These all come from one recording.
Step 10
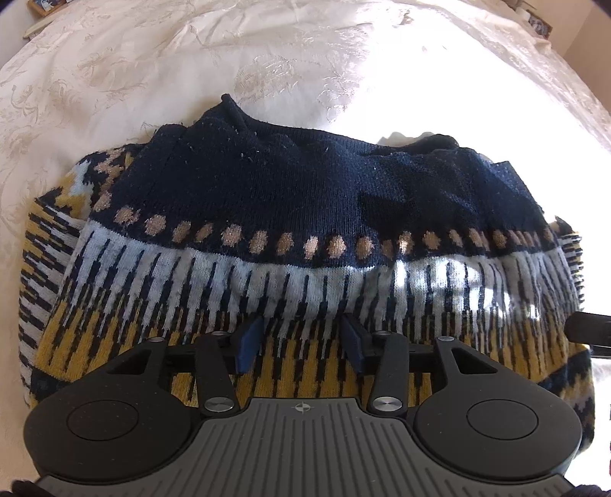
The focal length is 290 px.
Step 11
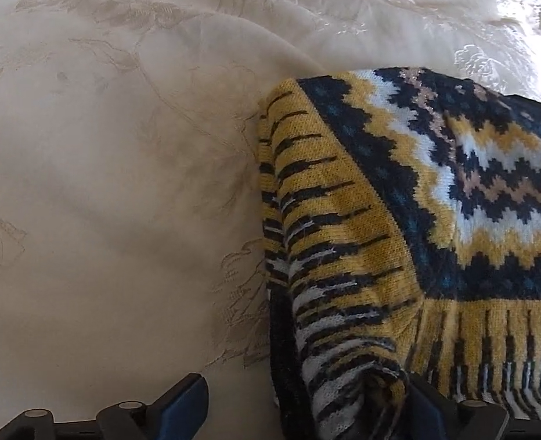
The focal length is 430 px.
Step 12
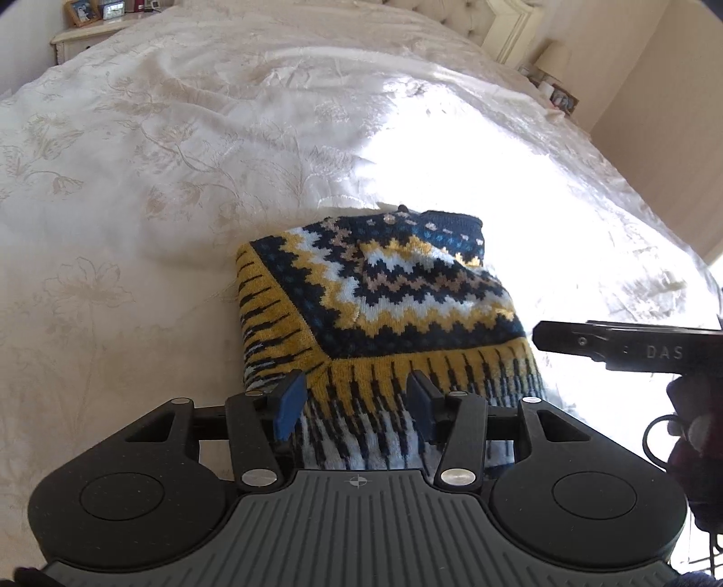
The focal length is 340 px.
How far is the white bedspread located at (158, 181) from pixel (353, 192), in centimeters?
18.5 centimetres
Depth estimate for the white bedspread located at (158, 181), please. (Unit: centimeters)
24.8 centimetres
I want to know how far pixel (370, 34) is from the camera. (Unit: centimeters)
84.3 centimetres
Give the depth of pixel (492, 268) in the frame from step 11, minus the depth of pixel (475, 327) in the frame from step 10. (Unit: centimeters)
3.5 centimetres
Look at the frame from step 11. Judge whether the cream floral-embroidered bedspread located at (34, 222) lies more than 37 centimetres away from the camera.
no
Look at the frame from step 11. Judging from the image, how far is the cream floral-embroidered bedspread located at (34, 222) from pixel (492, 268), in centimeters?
18.9 centimetres
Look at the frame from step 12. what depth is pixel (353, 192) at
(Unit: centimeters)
31.1 centimetres
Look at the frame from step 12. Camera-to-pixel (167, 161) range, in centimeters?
26.4 centimetres
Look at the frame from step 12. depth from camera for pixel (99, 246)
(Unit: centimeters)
19.7 centimetres
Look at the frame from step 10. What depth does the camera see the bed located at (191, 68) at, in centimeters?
17.9 centimetres
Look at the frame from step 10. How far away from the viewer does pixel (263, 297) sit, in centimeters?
13.0 centimetres
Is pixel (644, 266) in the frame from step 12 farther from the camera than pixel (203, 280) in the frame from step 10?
yes
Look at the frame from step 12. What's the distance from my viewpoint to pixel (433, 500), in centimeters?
5.4 centimetres
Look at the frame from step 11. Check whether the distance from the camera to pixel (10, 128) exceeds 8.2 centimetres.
yes
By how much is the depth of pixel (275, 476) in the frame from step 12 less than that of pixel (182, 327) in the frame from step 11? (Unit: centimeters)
8.6 centimetres
